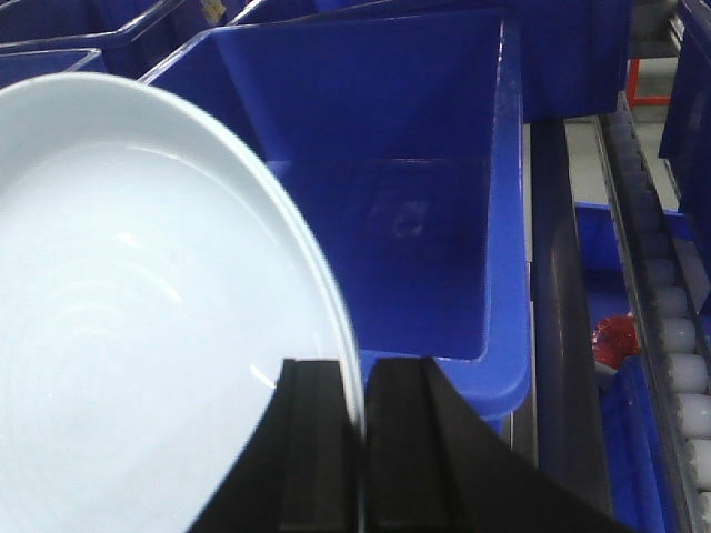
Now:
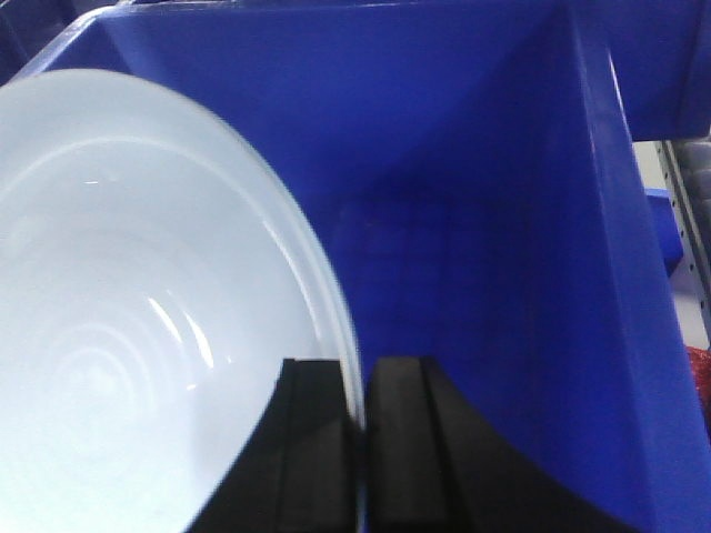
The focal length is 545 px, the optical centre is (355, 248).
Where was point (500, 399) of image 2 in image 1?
[457, 248]
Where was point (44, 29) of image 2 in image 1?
[157, 42]
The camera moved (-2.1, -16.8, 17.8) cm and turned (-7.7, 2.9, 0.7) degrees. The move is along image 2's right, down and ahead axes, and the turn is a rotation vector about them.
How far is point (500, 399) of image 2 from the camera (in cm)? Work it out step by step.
Same point in image 1: (457, 248)
Lens distortion: small
Corrected for the turn = (457, 248) rotated by (7.7, -2.9, -0.7) degrees = (429, 174)
Shift in y = 174 - 399 = -225 px
Pixels from centre = 174 - 248 = -74 px
Depth = (focal length × move down - pixels from centre × move ahead) / shift = (545 × (-16.8) - (-74) × 17.8) / (-225) = (-9156 - (-1317.2)) / (-225) = -7838.8 / (-225) = 34.8 cm
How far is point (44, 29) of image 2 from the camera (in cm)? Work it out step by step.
Same point in image 1: (157, 42)
Lens distortion: small
Corrected for the turn = (157, 42) rotated by (7.7, -2.9, -0.7) degrees = (108, -49)
Shift in y = -49 - 29 = -78 px
Pixels from centre = -49 - 248 = -297 px
Depth = (focal length × move down - pixels from centre × move ahead) / shift = (545 × (-16.8) - (-297) × 17.8) / (-78) = (-9156 - (-5286.6)) / (-78) = -3869.4 / (-78) = 49.6 cm
